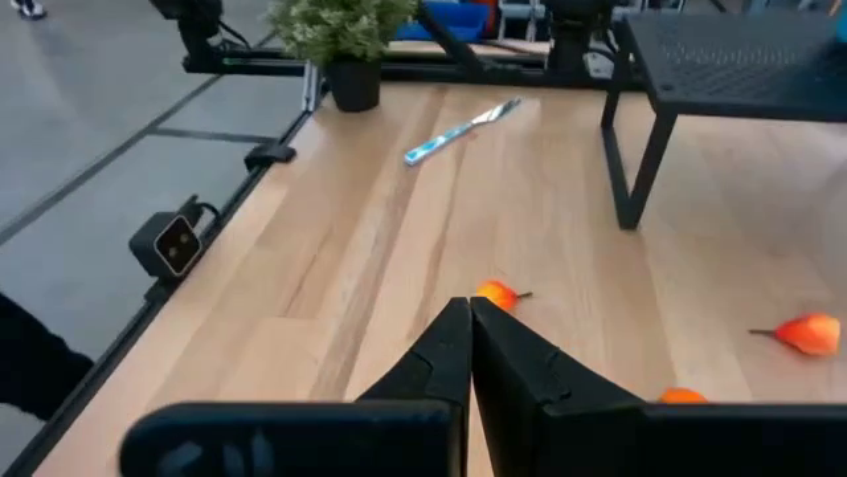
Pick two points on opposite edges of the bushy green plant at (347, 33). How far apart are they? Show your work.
Physical span ~ 14.2 cm
Edge pixels: (275, 33), (395, 33)
Apparent span = 395 - 275 = 120 px
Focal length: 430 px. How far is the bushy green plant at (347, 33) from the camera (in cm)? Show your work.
Distance from the camera = focal length * physical span / apparent span = 430 * 14.2 / 120 = 50.9 cm
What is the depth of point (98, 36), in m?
3.454
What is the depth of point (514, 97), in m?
0.629
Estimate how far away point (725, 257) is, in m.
0.387
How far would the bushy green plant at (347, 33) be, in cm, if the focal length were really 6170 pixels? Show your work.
Distance from the camera = focal length * physical span / apparent span = 6170 * 14.2 / 120 = 730.1 cm
